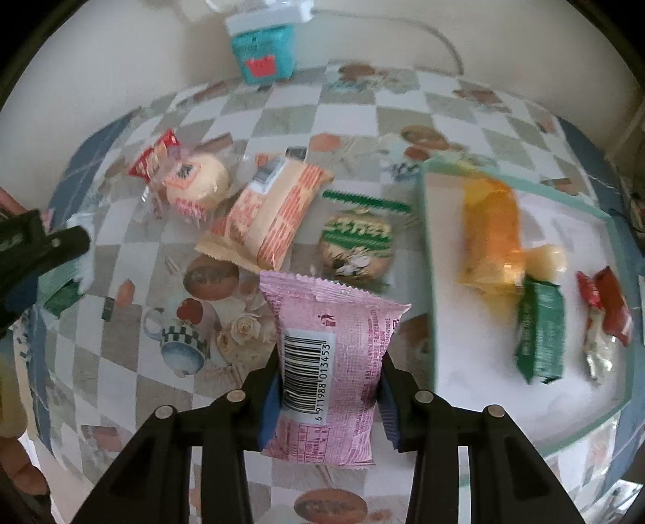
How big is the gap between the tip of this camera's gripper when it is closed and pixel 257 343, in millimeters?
60

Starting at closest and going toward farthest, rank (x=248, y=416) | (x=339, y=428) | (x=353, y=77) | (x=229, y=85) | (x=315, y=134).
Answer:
(x=248, y=416) < (x=339, y=428) < (x=315, y=134) < (x=353, y=77) < (x=229, y=85)

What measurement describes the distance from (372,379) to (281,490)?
0.425 ft

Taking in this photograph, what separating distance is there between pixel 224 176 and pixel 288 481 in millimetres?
239

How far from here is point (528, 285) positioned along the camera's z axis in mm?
138

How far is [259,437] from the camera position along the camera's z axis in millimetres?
63

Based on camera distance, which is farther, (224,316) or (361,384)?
(224,316)

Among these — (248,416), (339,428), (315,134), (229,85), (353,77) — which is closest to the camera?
(248,416)

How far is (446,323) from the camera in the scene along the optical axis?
0.513 ft

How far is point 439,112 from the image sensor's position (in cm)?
22.3

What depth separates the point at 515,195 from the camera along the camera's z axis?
0.134 metres

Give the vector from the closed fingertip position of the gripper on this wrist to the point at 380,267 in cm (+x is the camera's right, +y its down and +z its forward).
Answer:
(3.3, -4.7, 2.5)

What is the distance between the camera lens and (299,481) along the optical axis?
0.437 ft

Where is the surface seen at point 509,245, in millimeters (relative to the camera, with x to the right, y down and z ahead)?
(115, -24, 124)

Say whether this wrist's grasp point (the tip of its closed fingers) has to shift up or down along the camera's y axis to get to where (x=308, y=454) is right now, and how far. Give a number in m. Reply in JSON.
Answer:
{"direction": "down", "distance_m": 0.040}

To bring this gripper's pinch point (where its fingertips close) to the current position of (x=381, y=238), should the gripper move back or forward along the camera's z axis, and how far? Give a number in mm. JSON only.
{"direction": "forward", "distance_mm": 28}

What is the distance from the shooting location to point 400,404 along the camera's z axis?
0.238 feet

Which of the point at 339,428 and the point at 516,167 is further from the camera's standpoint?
the point at 516,167

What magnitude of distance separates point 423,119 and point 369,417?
0.940ft

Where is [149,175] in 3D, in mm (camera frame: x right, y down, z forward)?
(-171, -104, 178)

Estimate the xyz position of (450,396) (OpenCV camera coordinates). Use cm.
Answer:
(8.4, 7.7, 14.2)

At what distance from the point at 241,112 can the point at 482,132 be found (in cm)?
29.7

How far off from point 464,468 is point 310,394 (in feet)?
0.487

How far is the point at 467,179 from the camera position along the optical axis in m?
0.155

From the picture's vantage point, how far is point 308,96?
0.240 metres

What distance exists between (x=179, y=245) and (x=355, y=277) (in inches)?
6.20

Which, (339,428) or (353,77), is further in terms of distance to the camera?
(353,77)
